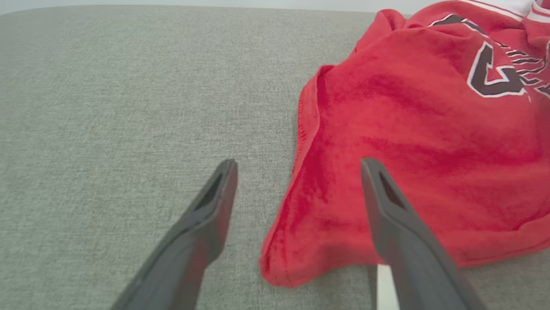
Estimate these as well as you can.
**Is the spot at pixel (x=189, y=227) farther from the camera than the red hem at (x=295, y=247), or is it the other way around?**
The red hem at (x=295, y=247).

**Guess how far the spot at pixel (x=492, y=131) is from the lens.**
About 6.8 inches.

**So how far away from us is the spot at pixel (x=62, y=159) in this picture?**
About 7.3 inches.

